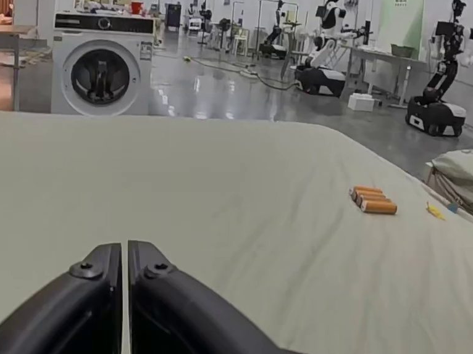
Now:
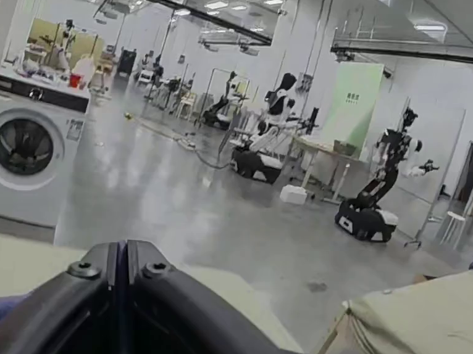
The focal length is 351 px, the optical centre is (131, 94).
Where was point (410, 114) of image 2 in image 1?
[458, 3]
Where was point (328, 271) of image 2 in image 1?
[408, 163]
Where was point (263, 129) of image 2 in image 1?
[320, 44]
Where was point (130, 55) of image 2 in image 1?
[175, 8]
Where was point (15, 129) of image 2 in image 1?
[88, 69]
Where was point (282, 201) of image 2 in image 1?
[351, 109]
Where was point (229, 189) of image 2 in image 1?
[297, 106]
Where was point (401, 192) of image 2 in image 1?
[464, 86]
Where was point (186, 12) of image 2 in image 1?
out of view
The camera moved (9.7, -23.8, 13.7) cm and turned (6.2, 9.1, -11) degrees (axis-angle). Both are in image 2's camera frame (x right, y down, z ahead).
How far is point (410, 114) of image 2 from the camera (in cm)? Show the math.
In image 1: (458, 3)
Lens distortion: too large to triangulate
Depth by eye: about 313.0 cm
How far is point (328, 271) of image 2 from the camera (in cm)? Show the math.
In image 1: (408, 163)
Lens distortion: too large to triangulate
Depth by eye: about 226.8 cm
